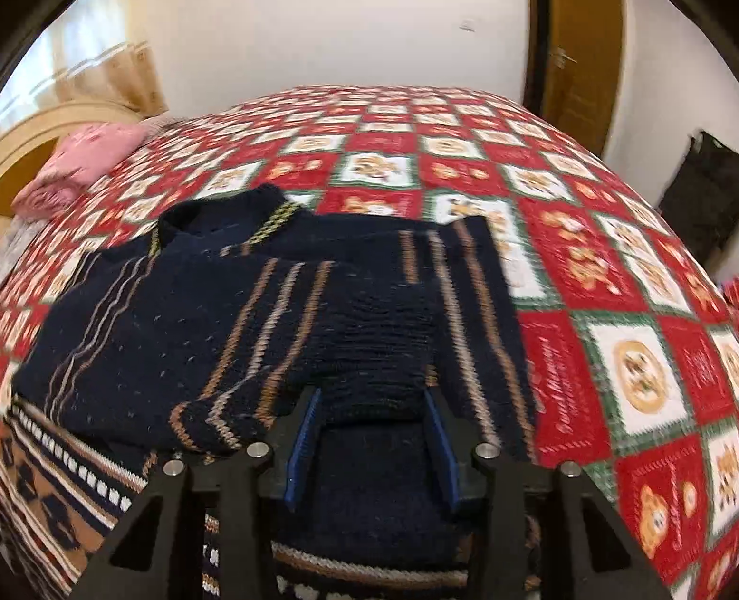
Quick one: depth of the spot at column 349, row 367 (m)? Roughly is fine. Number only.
0.12

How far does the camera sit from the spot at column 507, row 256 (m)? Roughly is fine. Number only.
0.20

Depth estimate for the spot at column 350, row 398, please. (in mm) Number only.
113

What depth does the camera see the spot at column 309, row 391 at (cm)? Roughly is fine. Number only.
11

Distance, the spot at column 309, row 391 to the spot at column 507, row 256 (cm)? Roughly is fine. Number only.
17

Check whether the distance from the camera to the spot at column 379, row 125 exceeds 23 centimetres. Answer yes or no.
Yes.

